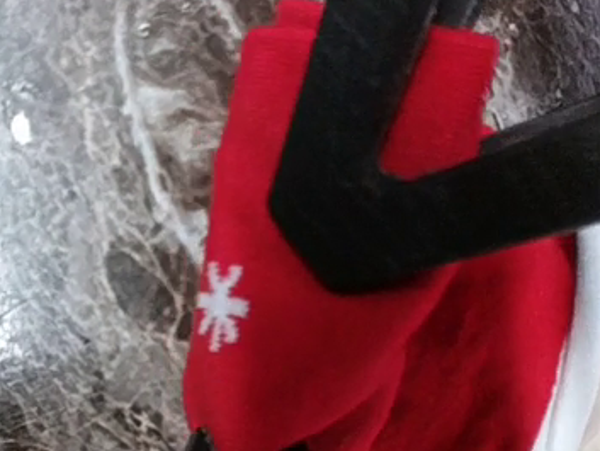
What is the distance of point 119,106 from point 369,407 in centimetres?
6.1

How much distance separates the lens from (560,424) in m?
0.11

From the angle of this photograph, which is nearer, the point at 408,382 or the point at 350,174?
the point at 350,174

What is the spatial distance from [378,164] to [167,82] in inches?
1.65

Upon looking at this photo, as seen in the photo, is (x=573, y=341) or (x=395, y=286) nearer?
(x=395, y=286)

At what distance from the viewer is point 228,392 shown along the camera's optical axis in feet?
0.23

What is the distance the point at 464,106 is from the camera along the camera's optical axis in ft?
0.22

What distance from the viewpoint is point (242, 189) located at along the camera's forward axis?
0.246 feet

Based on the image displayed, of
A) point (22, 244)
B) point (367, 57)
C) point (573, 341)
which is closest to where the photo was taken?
point (367, 57)

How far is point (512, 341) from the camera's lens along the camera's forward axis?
10.2 centimetres

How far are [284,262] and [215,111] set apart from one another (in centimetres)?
3.2

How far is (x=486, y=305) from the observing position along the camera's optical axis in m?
0.10

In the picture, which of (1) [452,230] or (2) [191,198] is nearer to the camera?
(1) [452,230]

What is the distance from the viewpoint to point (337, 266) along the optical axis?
0.07 metres

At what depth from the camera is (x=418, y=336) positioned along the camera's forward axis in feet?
0.32

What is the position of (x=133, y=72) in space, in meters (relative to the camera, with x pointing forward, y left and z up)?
(0.088, 0.026, 0.025)

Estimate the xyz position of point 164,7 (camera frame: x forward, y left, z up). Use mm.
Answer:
(89, 22, 36)

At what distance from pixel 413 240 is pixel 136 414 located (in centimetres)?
5.7

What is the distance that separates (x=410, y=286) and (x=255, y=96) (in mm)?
33

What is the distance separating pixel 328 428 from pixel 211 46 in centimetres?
6.3

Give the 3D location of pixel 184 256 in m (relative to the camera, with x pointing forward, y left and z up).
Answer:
(0.093, 0.019, -0.005)

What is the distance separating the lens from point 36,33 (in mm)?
83

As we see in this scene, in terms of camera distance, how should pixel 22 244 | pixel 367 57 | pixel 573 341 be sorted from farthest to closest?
1. pixel 573 341
2. pixel 22 244
3. pixel 367 57
